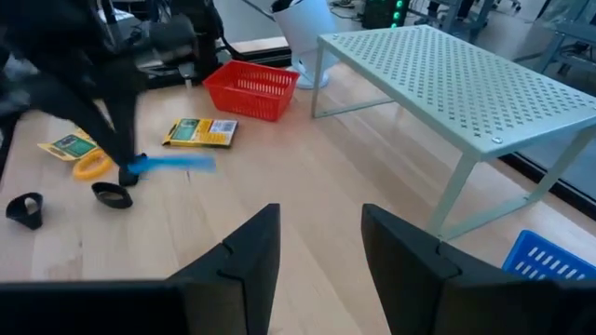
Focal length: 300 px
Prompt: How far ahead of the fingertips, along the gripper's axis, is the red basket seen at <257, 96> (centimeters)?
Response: 43.8 centimeters

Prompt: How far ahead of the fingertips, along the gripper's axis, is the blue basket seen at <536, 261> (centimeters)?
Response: 17.5 centimeters

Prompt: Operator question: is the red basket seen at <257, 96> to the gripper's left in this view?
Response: Yes

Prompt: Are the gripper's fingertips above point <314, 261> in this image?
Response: Yes

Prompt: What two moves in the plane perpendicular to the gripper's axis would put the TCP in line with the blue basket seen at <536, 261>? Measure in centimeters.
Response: Right by 25.2 centimeters, down by 15.7 centimeters

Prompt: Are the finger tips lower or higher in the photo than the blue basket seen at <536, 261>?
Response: Higher

